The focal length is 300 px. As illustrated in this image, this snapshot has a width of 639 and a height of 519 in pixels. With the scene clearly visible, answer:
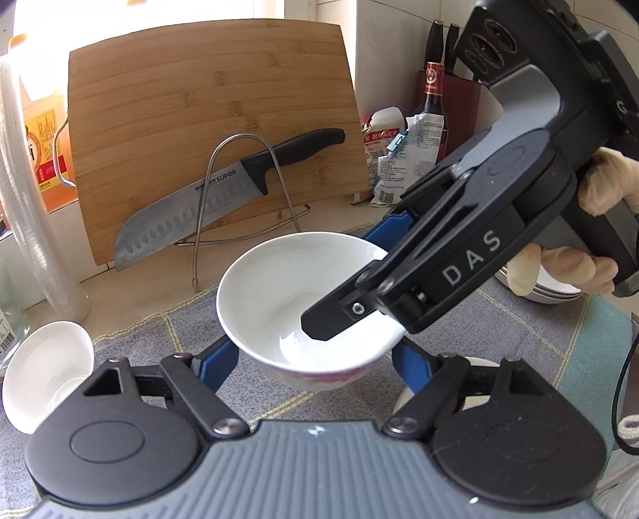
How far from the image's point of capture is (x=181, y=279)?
321mm

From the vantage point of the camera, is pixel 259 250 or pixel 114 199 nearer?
pixel 259 250

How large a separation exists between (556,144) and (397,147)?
0.384m

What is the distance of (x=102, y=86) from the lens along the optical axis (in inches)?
8.15

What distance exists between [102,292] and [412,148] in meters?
0.490

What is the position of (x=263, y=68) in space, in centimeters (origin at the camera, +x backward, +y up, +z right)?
(-29.0, 23.4, -6.2)

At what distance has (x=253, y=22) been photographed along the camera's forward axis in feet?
0.871

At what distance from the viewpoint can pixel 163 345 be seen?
0.804 ft

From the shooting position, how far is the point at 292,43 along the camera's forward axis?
297 mm

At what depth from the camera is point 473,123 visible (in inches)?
19.17

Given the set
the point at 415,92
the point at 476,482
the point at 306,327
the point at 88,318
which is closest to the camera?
the point at 476,482

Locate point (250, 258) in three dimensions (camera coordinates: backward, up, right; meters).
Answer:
(-0.184, 0.006, -0.041)

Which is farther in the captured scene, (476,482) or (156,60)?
(156,60)

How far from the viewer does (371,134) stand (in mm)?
457

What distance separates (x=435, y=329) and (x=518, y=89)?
22.6 centimetres

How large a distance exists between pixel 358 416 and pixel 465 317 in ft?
0.522

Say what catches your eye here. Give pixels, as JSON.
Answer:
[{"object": "grey checked dish mat", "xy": [531, 359]}]

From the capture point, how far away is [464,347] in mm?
251
